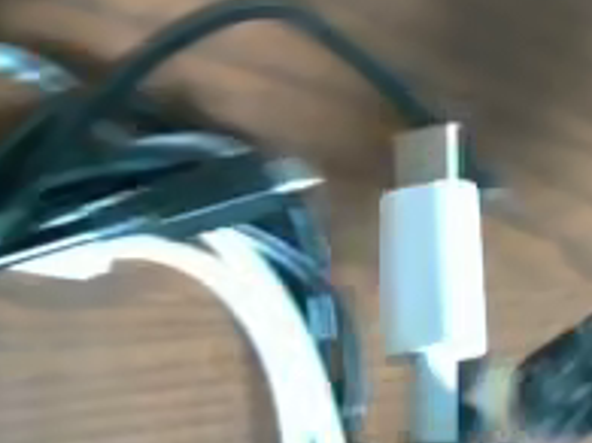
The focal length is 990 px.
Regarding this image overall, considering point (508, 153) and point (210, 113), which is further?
point (508, 153)

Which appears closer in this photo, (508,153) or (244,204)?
(244,204)

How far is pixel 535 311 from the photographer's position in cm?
26.8

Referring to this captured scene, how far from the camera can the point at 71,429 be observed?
17.4cm

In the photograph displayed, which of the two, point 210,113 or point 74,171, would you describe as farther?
point 210,113

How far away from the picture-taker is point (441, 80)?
235mm

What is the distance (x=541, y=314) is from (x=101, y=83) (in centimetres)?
15.0

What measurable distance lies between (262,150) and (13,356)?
0.061m

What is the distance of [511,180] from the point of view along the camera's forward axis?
25.7 centimetres

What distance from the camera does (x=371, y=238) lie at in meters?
0.221

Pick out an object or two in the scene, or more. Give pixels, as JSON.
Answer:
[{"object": "white cord", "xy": [268, 350]}]

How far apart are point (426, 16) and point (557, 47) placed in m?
0.058

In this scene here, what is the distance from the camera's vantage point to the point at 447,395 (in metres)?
0.091

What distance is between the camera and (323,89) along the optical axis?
0.209 metres

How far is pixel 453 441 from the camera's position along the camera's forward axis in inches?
3.51

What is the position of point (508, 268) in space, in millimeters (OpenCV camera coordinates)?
(57, 12, 258)

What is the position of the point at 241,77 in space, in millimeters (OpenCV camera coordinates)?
(-10, -28, 193)

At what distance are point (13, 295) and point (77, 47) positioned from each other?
4.2 cm
